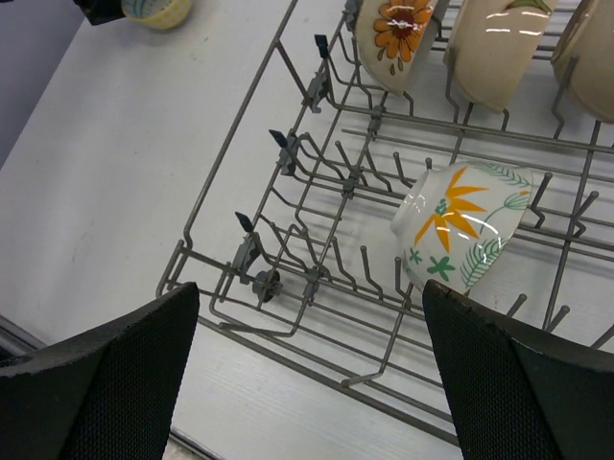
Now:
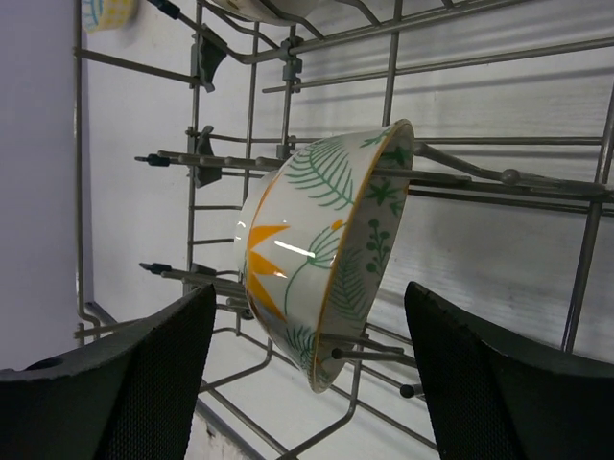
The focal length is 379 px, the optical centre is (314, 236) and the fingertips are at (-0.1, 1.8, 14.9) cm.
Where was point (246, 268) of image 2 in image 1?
[444, 208]
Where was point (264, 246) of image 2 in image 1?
[467, 196]
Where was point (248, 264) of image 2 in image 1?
[449, 205]
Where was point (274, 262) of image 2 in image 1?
[477, 204]
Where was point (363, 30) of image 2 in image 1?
[442, 123]
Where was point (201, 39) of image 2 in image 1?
[325, 77]
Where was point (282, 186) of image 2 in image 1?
[475, 172]
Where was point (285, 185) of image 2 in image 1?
[478, 172]
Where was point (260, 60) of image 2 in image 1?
[347, 110]
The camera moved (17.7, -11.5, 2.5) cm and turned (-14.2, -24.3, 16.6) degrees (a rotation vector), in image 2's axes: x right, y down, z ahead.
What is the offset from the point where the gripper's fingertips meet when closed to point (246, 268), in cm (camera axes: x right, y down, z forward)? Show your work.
Match in image 1: (444, 208)
Lens distortion: small
Corrected for the turn = (444, 208) rotated by (14.2, 24.3, -16.6) degrees = (652, 5)
Shift in x = 652 − 246 = 406 px
Pixels from centre = 652 − 314 = 338 px
Depth = (focal length × move right − pixels from centre × move ahead) / shift = (379 × 17.7 − 338 × 2.5) / 406 = (6708.3 − 845) / 406 = 5863.3 / 406 = 14.4 cm
Right of the camera = (x − centre x) × depth / focal length = (246 − 314) × 14.4 / 379 = -2.6 cm
Down from the camera = (y − centre y) × depth / focal length = (268 − 236) × 14.4 / 379 = 1.2 cm
Offset = (right, down, depth) − fingertips = (-2.6, 1.2, 14.4) − (-0.1, 1.8, 14.9) = (-2.5, -0.6, -0.5) cm
Between the fingers? maybe
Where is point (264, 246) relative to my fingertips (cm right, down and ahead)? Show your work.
Match in image 1: (467, 196)
Lens distortion: small
Corrected for the turn = (467, 196) rotated by (14.2, 24.3, -16.6) degrees = (691, -30)
Shift in x = 691 − 264 = 427 px
Pixels from centre = 691 − 314 = 377 px
Depth = (focal length × move right − pixels from centre × move ahead) / shift = (379 × 17.7 − 377 × 2.5) / 427 = (6708.3 − 942.5) / 427 = 5765.8 / 427 = 13.5 cm
Right of the camera = (x − centre x) × depth / focal length = (264 − 314) × 13.5 / 379 = -1.8 cm
Down from the camera = (y − centre y) × depth / focal length = (246 − 236) × 13.5 / 379 = 0.4 cm
Offset = (right, down, depth) − fingertips = (-1.8, 0.4, 13.5) − (-0.1, 1.8, 14.9) = (-1.7, -1.4, -1.4) cm
Between the fingers? no
